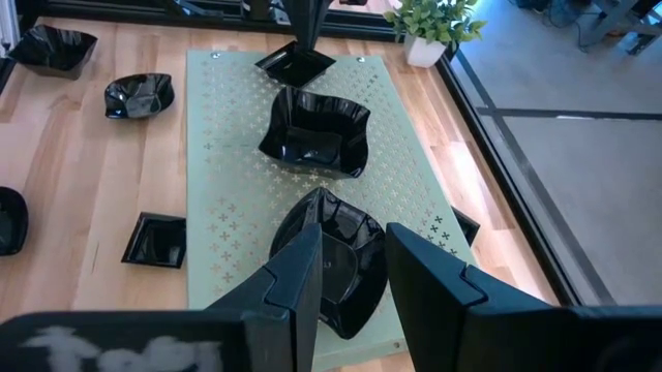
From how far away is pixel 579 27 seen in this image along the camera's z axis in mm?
2987

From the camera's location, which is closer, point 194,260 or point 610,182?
point 194,260

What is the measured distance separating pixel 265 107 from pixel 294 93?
0.153 feet

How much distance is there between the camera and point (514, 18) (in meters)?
2.928

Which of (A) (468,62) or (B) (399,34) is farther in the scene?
(A) (468,62)

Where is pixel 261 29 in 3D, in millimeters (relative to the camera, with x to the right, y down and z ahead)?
(-131, -301, 651)

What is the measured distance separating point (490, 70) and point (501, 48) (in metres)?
0.386

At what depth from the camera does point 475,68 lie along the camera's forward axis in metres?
2.334

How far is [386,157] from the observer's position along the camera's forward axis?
33.4cm

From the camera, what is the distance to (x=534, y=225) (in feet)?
1.648

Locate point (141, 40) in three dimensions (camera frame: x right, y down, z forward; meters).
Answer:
(-0.320, -0.247, 0.572)

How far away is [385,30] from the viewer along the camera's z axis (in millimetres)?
718

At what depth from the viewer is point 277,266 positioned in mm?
74

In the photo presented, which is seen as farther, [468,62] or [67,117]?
[468,62]

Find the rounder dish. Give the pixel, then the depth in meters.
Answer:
[333, 257], 0.241 meters

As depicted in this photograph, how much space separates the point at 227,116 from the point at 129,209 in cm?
19.2

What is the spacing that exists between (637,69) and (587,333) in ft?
12.796

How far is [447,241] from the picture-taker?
0.960 feet
